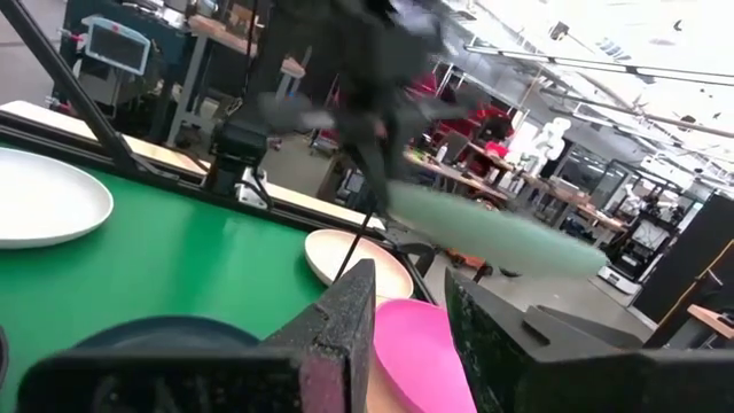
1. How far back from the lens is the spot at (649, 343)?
About 2761 millimeters from the camera.
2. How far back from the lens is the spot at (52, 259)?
About 364 millimeters from the camera.
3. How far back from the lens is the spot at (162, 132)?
About 2541 millimeters from the camera.
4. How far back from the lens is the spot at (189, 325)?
About 351 millimeters from the camera.
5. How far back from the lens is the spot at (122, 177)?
About 553 millimeters from the camera.
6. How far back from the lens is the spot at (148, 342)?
About 320 millimeters from the camera.
